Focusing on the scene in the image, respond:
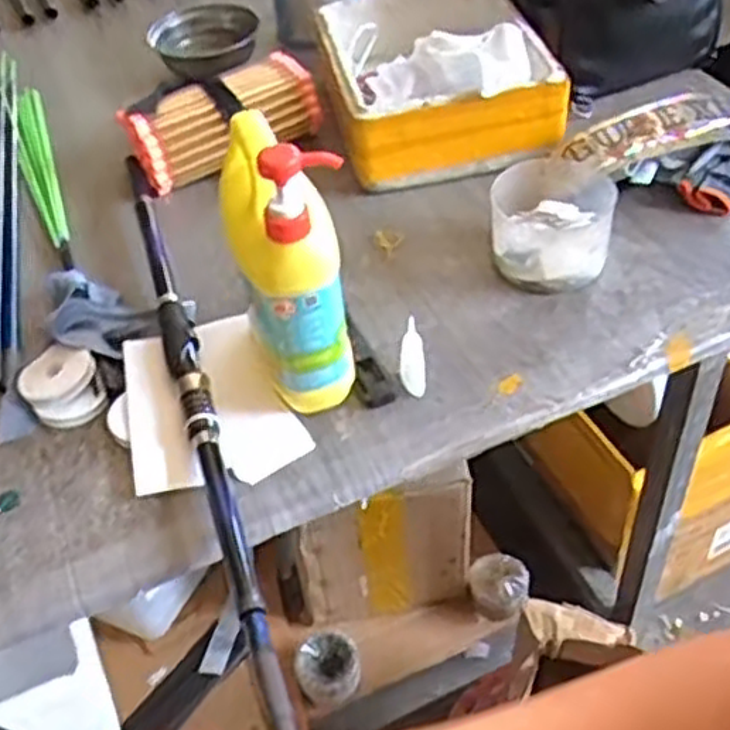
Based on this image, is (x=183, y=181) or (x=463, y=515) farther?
(x=463, y=515)

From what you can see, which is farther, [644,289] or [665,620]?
[665,620]

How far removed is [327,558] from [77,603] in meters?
0.589

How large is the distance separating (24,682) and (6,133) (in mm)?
660

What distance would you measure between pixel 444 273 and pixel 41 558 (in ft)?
1.479

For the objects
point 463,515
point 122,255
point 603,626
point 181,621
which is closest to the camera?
point 122,255

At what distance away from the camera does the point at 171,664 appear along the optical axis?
1331 millimetres

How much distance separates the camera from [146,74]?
1181mm

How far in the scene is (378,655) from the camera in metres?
1.282

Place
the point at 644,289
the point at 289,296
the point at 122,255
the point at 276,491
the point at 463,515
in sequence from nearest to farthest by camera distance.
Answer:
the point at 289,296 → the point at 276,491 → the point at 644,289 → the point at 122,255 → the point at 463,515

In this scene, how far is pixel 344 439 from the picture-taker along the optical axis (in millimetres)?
740

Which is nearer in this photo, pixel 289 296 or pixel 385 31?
pixel 289 296

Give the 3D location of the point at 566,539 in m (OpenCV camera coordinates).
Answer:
(0.320, 0.277, 1.412)

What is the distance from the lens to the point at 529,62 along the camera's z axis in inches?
37.86

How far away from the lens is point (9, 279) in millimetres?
918

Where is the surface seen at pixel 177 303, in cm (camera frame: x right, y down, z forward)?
(-17.4, -5.7, 82.7)

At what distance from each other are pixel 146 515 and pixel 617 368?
0.415 metres

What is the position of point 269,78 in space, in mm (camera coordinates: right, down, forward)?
(-113, -340, 1046)

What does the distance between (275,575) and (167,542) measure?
72.4 centimetres

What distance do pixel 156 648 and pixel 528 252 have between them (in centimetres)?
87.5

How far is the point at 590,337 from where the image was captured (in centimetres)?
80.1

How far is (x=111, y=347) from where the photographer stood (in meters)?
0.827

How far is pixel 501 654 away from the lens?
144.3 centimetres
